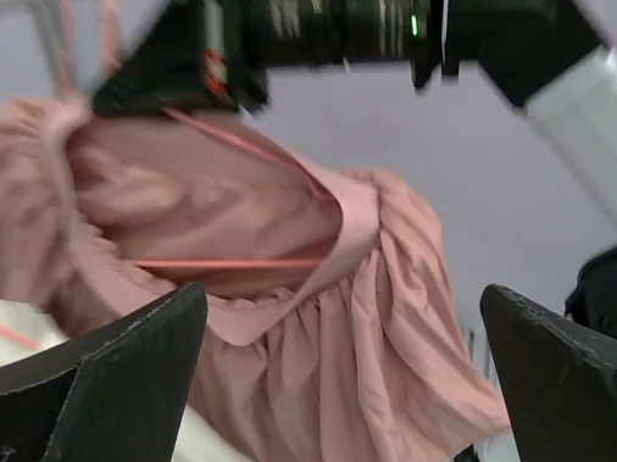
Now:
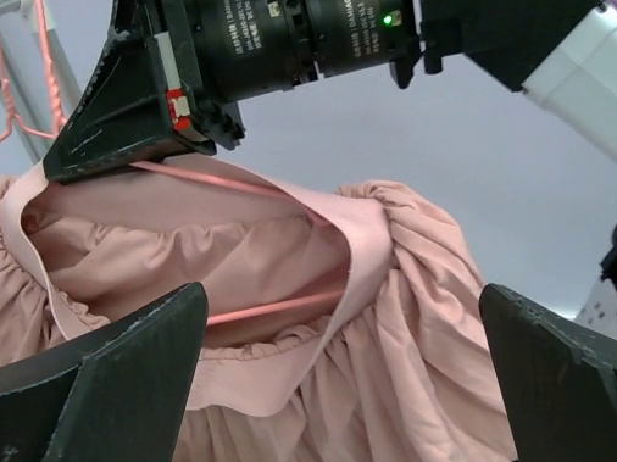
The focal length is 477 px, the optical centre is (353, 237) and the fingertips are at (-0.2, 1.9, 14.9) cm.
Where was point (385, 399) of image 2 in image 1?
[343, 366]
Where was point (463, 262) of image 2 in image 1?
[436, 255]
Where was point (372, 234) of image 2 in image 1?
[364, 213]
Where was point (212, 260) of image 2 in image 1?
[217, 210]
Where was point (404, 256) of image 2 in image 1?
[387, 239]
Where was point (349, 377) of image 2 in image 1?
[314, 340]
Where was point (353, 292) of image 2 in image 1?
[335, 261]
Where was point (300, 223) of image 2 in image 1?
[301, 194]
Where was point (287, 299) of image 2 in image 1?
[276, 258]
